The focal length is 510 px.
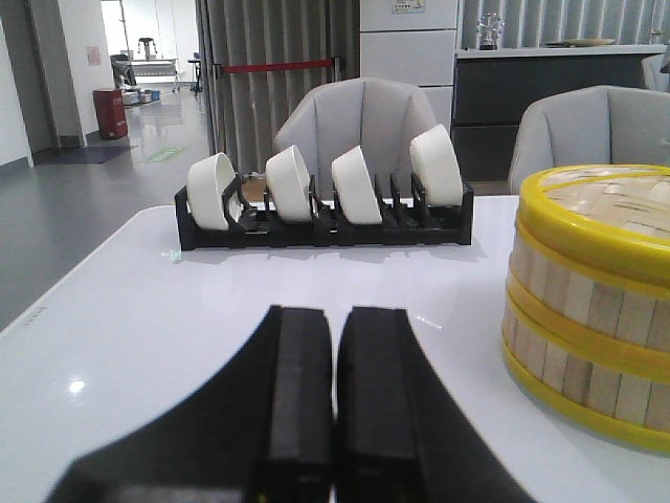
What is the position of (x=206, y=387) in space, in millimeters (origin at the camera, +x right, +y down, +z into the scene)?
(-20, 25, 82)

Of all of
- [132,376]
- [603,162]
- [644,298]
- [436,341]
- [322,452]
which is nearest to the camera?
[322,452]

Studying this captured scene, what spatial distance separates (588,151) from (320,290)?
76.1cm

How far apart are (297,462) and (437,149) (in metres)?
0.659

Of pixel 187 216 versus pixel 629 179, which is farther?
pixel 187 216

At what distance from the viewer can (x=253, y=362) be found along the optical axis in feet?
0.297

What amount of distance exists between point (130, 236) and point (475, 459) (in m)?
0.776

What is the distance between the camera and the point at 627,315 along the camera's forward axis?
331 mm

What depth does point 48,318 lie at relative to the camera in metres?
0.548

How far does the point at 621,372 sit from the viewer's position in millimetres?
345

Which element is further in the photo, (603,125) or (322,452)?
(603,125)

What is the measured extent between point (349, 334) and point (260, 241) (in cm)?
61.9

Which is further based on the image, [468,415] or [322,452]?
[468,415]

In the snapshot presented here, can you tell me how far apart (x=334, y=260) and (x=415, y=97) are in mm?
948

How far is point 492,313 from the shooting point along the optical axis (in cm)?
53.3

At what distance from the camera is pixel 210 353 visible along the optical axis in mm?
476

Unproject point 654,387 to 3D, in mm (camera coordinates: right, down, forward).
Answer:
(207, 103, 336)

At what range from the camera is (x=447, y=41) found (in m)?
3.112

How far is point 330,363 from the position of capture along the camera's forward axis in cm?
9.6

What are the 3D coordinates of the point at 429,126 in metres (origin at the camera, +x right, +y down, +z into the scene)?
(0.261, -0.283, 1.429)

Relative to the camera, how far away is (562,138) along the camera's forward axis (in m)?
1.063

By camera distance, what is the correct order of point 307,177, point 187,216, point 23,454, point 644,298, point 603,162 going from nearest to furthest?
point 644,298 → point 23,454 → point 187,216 → point 307,177 → point 603,162

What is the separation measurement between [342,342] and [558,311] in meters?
0.305
